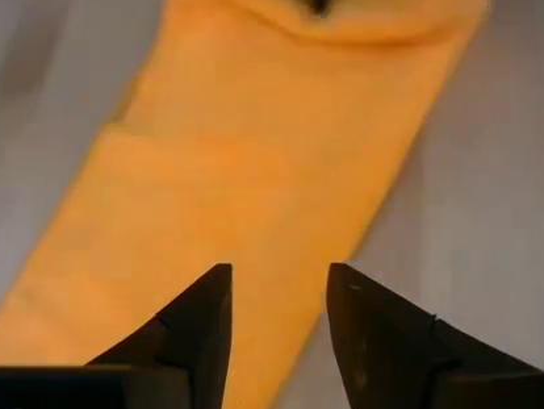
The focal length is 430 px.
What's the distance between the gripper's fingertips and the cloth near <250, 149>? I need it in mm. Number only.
125

